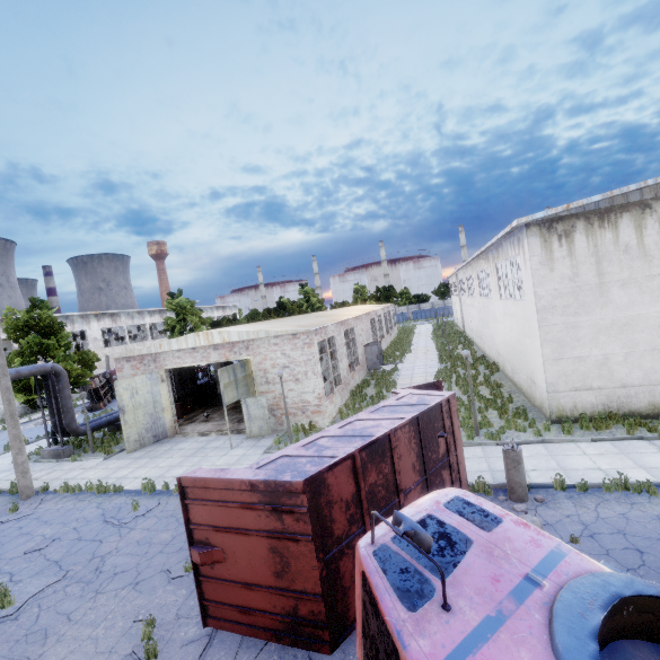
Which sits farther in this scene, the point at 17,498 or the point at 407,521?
the point at 17,498

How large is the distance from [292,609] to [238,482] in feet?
7.91

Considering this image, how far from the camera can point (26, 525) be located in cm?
1256

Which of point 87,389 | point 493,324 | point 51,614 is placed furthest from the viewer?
point 87,389

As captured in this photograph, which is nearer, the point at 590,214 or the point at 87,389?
the point at 590,214

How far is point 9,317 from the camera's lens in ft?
67.5

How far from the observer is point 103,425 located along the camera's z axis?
22068 millimetres

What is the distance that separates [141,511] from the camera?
12.2 metres

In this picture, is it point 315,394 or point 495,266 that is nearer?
point 315,394

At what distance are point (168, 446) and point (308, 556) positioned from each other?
15.5 meters

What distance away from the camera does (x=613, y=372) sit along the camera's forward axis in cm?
1390

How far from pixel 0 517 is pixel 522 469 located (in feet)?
60.4

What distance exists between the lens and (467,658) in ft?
9.35

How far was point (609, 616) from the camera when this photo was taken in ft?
10.8

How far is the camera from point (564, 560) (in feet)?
12.1

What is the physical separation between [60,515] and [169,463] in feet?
14.4

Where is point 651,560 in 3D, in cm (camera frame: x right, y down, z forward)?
(635, 457, 737)

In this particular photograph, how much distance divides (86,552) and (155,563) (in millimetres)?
2701

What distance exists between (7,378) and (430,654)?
1843 cm

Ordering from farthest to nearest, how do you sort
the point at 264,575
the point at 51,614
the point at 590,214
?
the point at 590,214 → the point at 51,614 → the point at 264,575

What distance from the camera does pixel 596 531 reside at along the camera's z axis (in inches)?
329

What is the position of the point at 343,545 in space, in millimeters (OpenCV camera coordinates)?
(232, 3921, 6595)

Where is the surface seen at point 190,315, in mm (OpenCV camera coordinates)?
(-13433, -1364, 34122)
